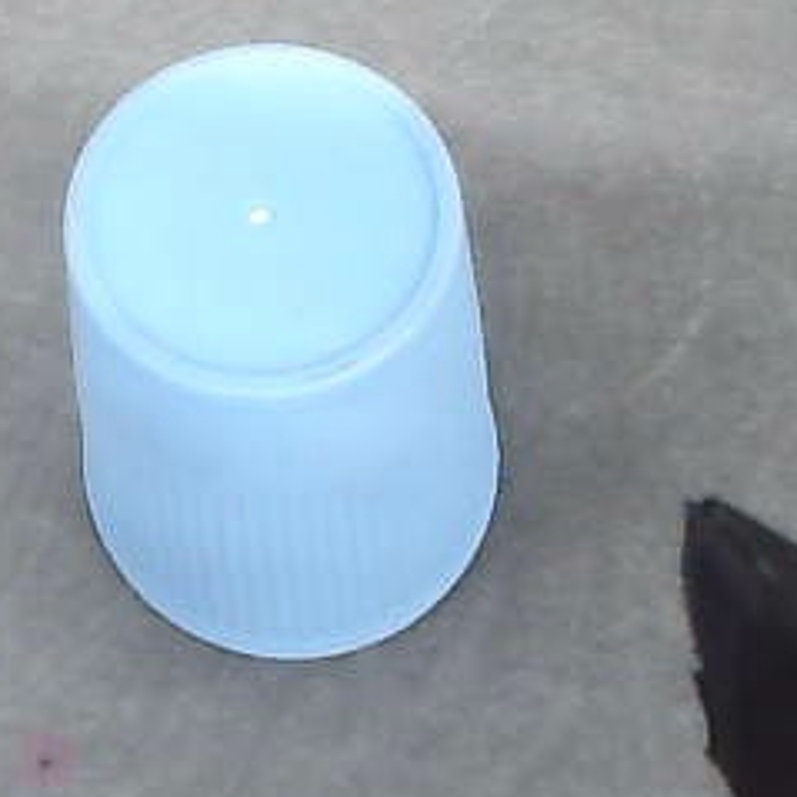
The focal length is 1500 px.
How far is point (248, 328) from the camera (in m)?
0.205
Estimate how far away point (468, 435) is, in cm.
25.7
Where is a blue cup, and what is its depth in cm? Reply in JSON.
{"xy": [271, 265], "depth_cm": 20.9}
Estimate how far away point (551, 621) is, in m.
0.288
